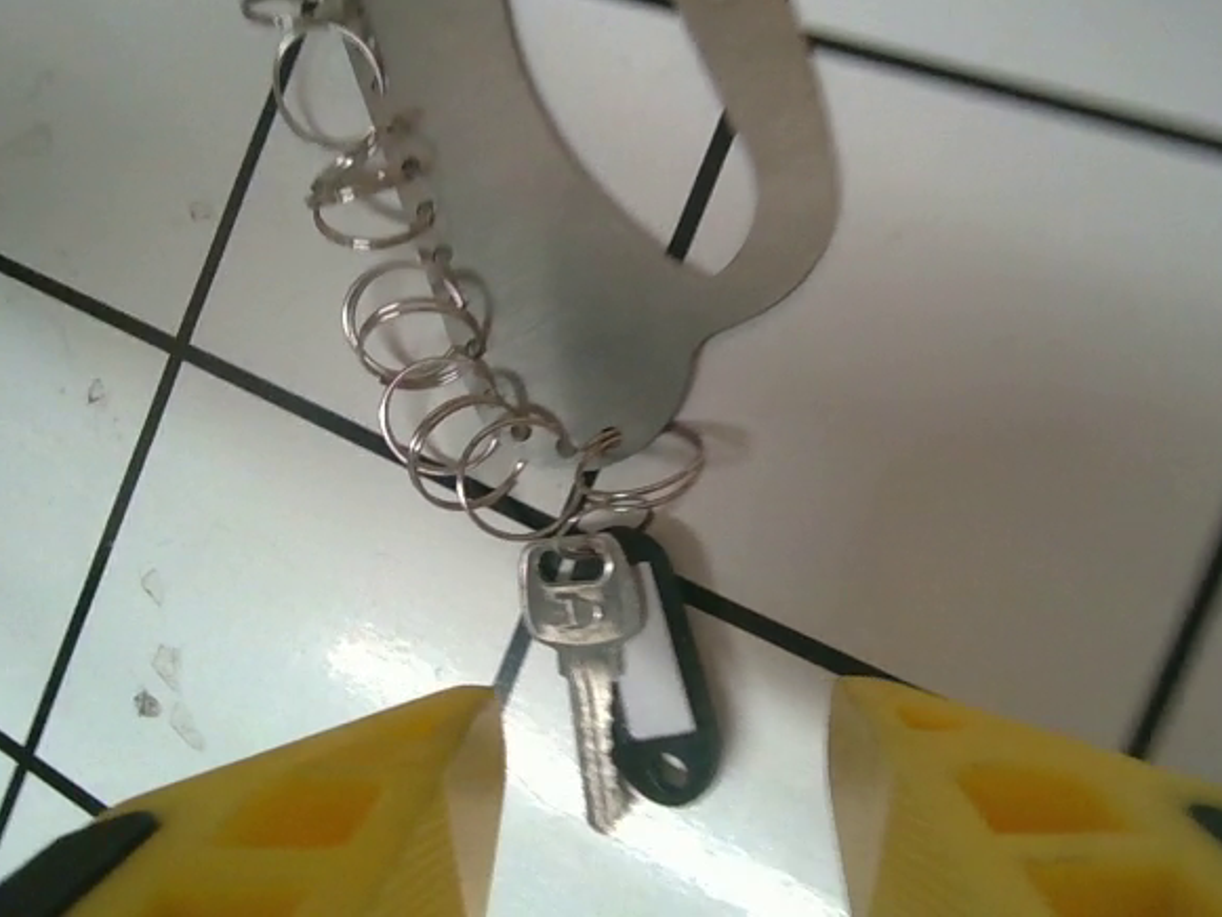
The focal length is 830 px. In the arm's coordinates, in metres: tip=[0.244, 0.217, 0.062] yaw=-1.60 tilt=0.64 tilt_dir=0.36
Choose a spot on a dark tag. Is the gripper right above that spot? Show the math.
Dark tag: at (663, 693)
Going straight down, the gripper lands at: (747, 654)
Gap right in the picture ~ -0.015 m
Gap up in the picture ~ -0.007 m
Picture right, in the arm's axes = (cos(yaw), sin(yaw)) = (cos(-1.60), sin(-1.60)) = (-0.029, -1.000)
Picture up, in the arm's axes = (-sin(yaw), cos(yaw)) = (1.000, -0.029)
Move = gap right * picture right + gap up * picture up = -0.015 * (-0.029, -1.000) + (-0.007) * (1.000, -0.029) = (-0.007, 0.015) m
Goal = tip + move = (0.244, 0.217) + (-0.007, 0.015) = (0.237, 0.232) m
Length of the move = sqrt((-0.007)**2 + 0.015**2) = 0.017 m
Lined up (within 0.02 m)? 0.017 < 0.02, so yes
